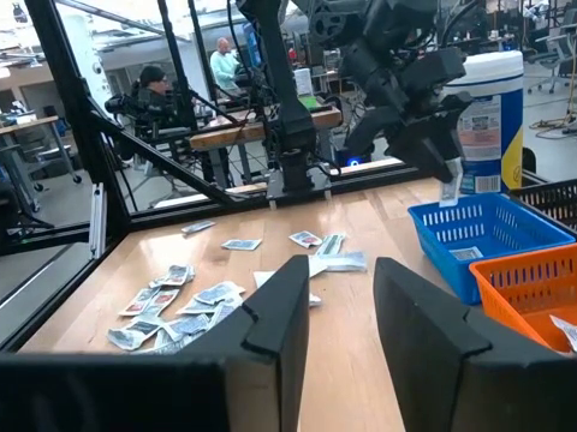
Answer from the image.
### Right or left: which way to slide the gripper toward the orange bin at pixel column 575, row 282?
right

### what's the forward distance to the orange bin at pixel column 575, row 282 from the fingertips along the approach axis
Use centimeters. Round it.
approx. 22 centimeters

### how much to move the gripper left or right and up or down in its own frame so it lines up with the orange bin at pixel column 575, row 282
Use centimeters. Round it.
23 centimeters to the right; 12 centimeters down

